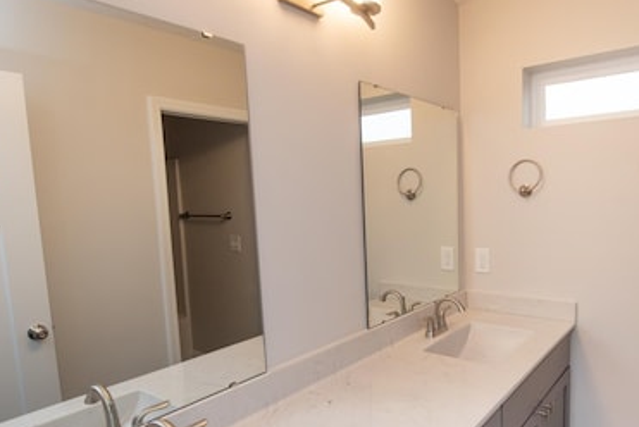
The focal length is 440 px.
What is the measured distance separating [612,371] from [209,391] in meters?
1.71

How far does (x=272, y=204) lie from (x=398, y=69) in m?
0.88

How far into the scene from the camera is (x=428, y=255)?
6.81ft

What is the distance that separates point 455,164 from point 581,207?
25.5 inches

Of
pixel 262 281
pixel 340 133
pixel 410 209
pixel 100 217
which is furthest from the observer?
pixel 410 209

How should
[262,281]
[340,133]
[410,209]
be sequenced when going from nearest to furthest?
[262,281], [340,133], [410,209]

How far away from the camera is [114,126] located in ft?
3.81

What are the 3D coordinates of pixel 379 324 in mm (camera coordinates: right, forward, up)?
(259, 1776, -461)

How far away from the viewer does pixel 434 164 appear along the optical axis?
6.89ft

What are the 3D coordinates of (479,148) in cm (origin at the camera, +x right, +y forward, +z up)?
(83, 216, 33)

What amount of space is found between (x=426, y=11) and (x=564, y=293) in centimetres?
146

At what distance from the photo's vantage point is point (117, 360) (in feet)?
3.73

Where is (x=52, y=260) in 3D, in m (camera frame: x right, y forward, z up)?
(-0.56, 1.08, -0.11)

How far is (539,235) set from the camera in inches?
77.0

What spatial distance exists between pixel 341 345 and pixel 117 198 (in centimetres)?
87

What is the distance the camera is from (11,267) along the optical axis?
1017 millimetres

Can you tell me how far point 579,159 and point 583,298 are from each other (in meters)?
0.64

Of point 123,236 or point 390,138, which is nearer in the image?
point 123,236

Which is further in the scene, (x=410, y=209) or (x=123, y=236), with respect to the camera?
(x=410, y=209)

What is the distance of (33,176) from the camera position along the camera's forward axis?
3.46 feet

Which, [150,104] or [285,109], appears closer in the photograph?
[150,104]

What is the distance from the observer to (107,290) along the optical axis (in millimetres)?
1157

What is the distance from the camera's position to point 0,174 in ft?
3.33
